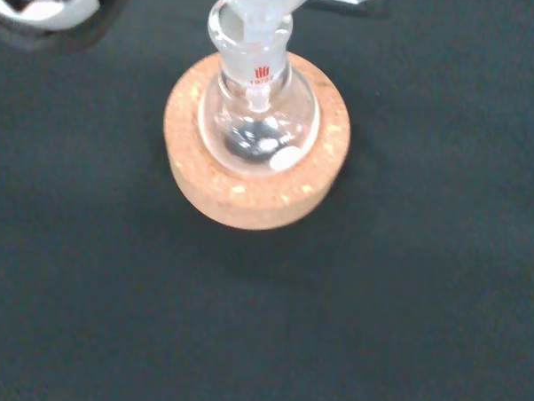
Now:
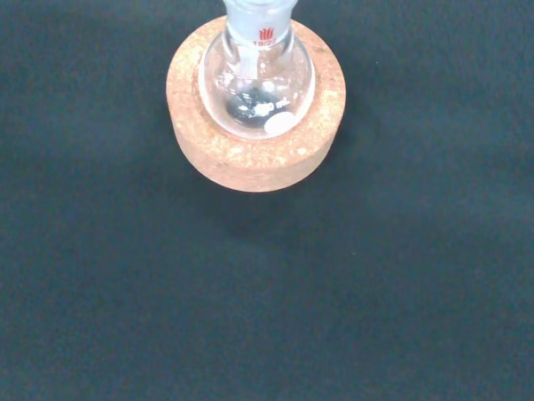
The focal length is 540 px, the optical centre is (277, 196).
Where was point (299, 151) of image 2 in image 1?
[303, 188]
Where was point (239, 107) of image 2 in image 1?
[241, 145]
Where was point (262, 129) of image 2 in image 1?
[265, 166]
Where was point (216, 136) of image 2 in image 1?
[217, 174]
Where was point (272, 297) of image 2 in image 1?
[277, 339]
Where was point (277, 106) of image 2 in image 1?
[280, 141]
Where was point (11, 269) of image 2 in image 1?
[4, 317]
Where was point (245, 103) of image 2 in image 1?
[246, 140]
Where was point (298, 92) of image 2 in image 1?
[301, 127]
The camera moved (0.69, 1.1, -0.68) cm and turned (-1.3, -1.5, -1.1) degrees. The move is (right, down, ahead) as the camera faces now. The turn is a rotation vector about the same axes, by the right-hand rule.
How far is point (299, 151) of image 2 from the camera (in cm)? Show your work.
Same point in image 1: (303, 188)
Lens distortion: small
With the camera's turn undone = (303, 188) rotated by (1.3, 1.5, 1.1) degrees = (317, 176)
Disparity in y = 176 - 151 = 25 px
Pixels from centre = 176 - 196 = -20 px
Depth = (focal length * move down - pixels from centre * move ahead) / disparity = (540 * 1.1 - (-20) * (-0.68)) / 25 = (594 - 13.6) / 25 = 580.4 / 25 = 23.2 cm
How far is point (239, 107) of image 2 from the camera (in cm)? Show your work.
Same point in image 1: (241, 145)
Lens distortion: small
With the camera's turn undone = (241, 145) rotated by (1.3, 1.5, 1.1) degrees = (256, 132)
Disparity in y = 132 - 107 = 25 px
Pixels from centre = 132 - 196 = -64 px
Depth = (focal length * move down - pixels from centre * move ahead) / disparity = (540 * 1.1 - (-64) * (-0.68)) / 25 = (594 - 43.52) / 25 = 550.48 / 25 = 22.0 cm
